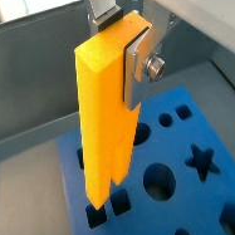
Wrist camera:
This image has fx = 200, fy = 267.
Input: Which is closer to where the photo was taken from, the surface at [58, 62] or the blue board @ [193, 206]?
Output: The nearer one is the blue board @ [193, 206].
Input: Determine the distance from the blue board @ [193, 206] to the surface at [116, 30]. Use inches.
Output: Just about 7.7 inches.
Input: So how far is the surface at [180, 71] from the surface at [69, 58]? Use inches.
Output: Estimated: 9.7 inches.
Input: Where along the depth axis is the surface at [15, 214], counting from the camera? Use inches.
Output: Somewhere near 11.7 inches.
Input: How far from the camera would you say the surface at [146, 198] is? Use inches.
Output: 9.9 inches.
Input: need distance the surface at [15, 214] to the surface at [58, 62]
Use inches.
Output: Best guess: 8.0 inches.
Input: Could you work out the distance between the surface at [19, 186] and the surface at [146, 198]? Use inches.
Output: Around 8.4 inches, point to point.
